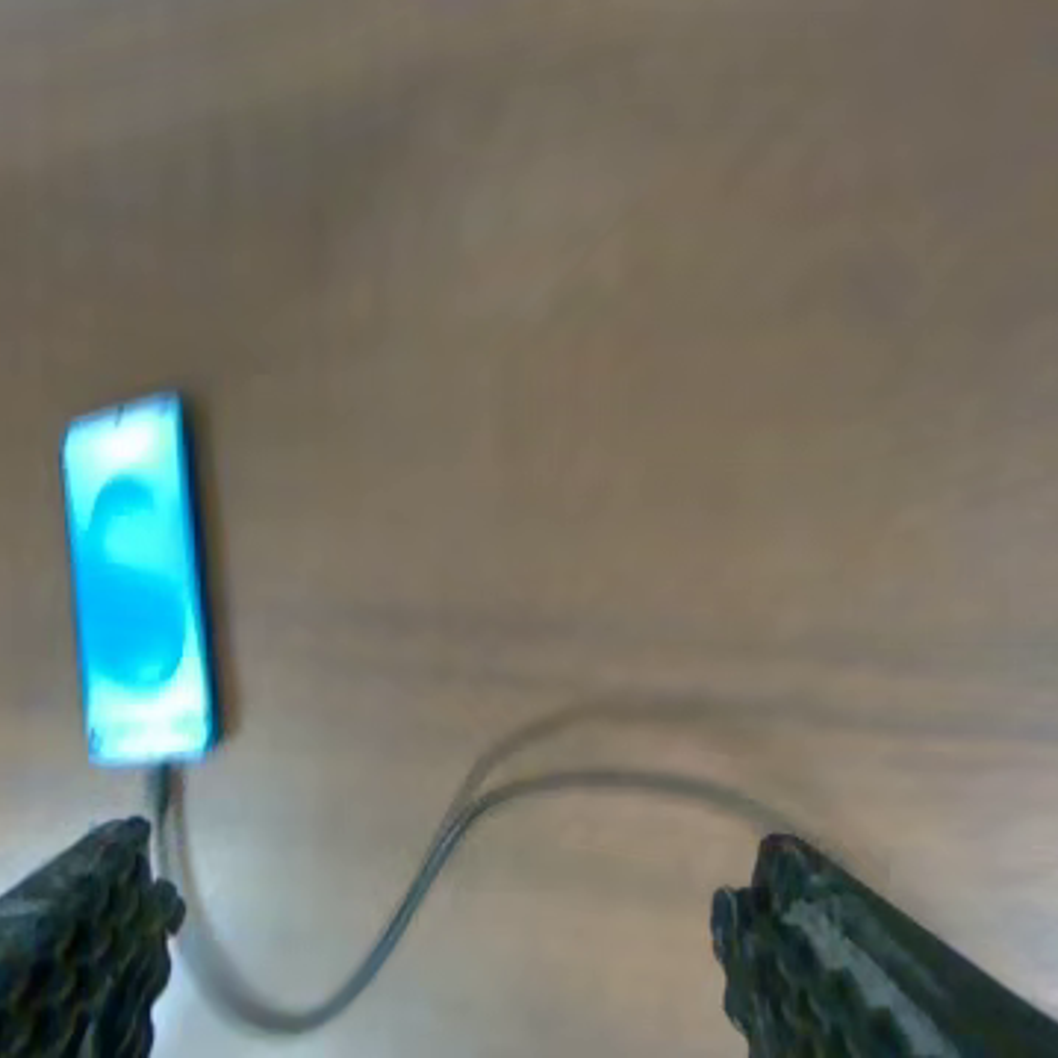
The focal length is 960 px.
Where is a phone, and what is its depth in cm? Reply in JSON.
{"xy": [142, 605], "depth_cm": 43.5}
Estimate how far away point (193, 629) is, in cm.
42.3
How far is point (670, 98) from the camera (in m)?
0.357
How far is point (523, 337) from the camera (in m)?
0.376
